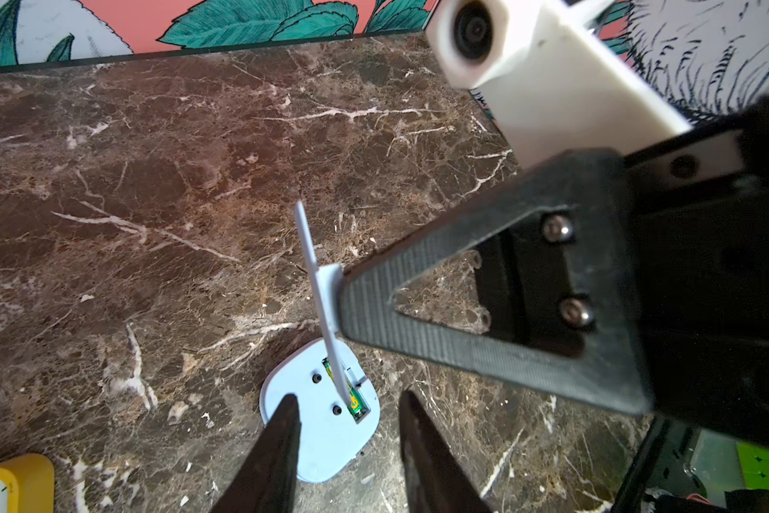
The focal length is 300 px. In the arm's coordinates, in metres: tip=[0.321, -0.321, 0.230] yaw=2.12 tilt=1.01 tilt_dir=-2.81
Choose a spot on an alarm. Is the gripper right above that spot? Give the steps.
Alarm: pixel (325, 441)
Spot straight below the gripper: (271, 411)
Error right in the image ≈ 0.041 m
Error up in the image ≈ -0.019 m
Image right, in the arm's axes = (cos(yaw), sin(yaw)) = (cos(2.12), sin(2.12)) = (-0.522, 0.853)
Image up, in the arm's axes = (-sin(yaw), cos(yaw)) = (-0.853, -0.522)
Move = error right × image right + error up × image up = 0.041 × (-0.522, 0.853) + (-0.019) × (-0.853, -0.522) = (-0.005, 0.045) m
Target = tip + move = (0.321, -0.321) + (-0.005, 0.045) = (0.316, -0.276) m
Length of the move = √((-0.005)² + 0.045²) = 0.045 m
Lined up (within 0.02 m)? 0.045 ≥ 0.02, so no
